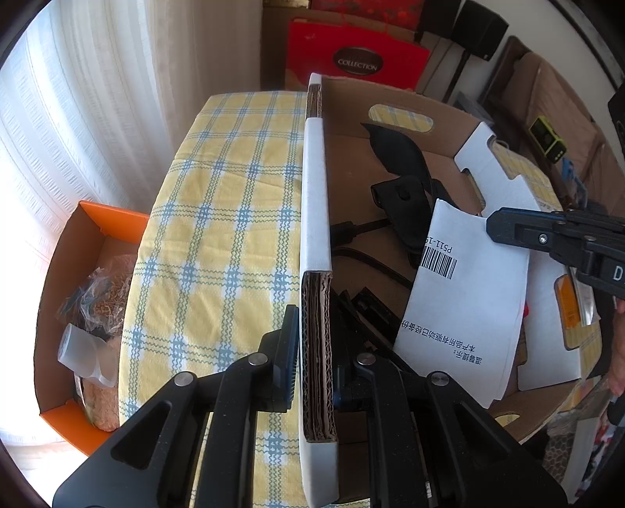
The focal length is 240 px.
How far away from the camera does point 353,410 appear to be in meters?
0.065

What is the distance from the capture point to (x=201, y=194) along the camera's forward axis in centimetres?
16.5

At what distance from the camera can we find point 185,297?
0.426 ft

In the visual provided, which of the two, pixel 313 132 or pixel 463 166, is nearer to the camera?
pixel 313 132

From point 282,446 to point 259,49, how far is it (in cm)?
52.4

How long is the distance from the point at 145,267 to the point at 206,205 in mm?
62

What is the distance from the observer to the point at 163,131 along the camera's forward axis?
10.06 inches

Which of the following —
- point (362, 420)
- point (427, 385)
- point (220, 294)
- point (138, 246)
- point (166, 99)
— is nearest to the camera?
point (427, 385)

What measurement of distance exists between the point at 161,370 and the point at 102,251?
27.0cm

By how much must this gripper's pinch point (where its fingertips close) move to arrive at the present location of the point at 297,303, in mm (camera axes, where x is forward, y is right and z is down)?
(6, -7, -5)

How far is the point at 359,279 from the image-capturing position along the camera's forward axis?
0.143 metres

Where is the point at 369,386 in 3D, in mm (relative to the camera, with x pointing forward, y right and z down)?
(68, 19, 43)

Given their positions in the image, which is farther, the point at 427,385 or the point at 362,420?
the point at 362,420

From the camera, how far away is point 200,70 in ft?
0.822

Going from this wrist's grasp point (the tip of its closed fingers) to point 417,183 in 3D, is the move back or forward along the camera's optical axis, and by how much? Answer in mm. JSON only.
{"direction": "forward", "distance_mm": 21}

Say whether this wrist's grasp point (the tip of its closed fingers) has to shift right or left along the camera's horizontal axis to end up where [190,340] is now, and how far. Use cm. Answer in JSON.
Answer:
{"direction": "left", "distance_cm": 6.8}

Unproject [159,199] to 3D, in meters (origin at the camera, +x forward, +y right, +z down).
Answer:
(0.162, -0.120, -0.042)

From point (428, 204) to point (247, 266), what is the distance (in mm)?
122

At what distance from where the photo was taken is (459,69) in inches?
23.51

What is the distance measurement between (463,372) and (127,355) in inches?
7.85

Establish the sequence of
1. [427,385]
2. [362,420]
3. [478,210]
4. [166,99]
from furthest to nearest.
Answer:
[166,99] > [478,210] > [362,420] > [427,385]

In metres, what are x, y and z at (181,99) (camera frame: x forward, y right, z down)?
(0.239, -0.169, -0.200)

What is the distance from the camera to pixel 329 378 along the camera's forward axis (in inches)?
2.76

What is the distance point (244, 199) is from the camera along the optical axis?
16.6 centimetres

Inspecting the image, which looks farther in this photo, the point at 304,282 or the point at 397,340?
the point at 397,340

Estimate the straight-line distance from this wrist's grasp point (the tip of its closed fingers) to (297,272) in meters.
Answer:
0.028

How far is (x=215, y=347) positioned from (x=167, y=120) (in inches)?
11.60
